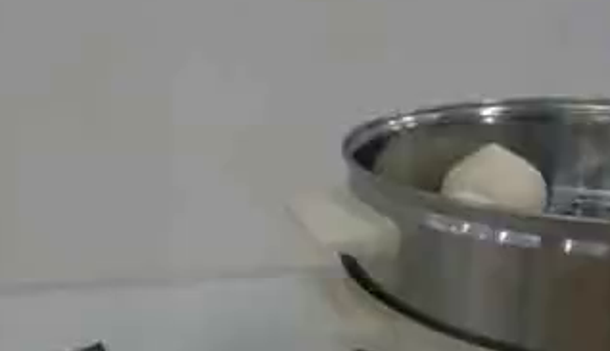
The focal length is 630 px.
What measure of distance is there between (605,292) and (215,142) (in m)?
0.467

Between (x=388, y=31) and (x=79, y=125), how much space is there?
1.127 ft

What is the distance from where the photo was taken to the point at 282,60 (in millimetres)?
678

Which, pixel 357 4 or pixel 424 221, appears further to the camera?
pixel 357 4

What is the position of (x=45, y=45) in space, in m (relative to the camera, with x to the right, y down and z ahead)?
(-0.276, -0.139, 0.642)

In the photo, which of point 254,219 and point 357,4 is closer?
point 357,4

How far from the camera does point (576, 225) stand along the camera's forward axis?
29.6cm

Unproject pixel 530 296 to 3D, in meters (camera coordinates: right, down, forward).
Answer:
(0.102, 0.056, 0.309)

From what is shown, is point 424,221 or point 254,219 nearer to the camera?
point 424,221

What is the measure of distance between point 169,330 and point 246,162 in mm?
204

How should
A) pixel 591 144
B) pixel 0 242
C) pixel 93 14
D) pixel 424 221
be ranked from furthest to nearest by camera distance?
pixel 0 242
pixel 93 14
pixel 591 144
pixel 424 221

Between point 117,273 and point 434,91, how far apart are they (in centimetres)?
41.2

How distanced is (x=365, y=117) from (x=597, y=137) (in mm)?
241

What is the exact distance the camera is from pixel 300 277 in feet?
2.406

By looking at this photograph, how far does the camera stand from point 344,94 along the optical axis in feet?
2.286

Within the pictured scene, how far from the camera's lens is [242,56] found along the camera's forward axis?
67.2 centimetres

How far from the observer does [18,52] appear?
25.20 inches

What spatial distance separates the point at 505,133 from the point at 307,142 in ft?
0.763

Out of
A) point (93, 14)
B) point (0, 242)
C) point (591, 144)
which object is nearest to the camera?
point (591, 144)

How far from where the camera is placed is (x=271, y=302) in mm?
678

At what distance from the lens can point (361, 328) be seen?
38.8 centimetres

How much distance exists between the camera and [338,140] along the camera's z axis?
28.05 inches

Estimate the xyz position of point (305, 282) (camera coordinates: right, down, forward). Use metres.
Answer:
(-0.001, 0.121, 0.718)
